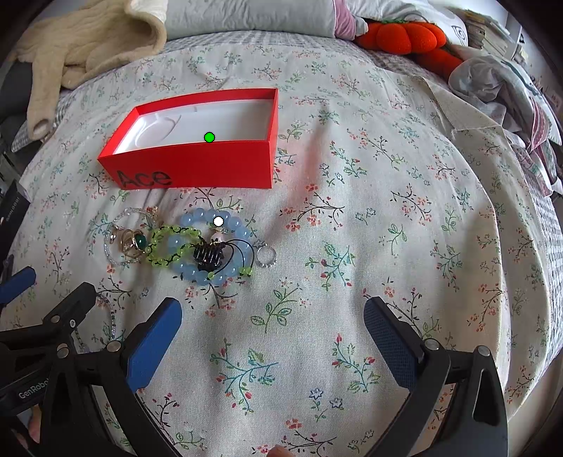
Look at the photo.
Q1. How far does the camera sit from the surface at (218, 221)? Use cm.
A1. 18.2 cm

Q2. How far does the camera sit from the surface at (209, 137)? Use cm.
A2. 18.3 cm

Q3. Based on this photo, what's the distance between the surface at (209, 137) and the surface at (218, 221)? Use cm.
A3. 8.2 cm

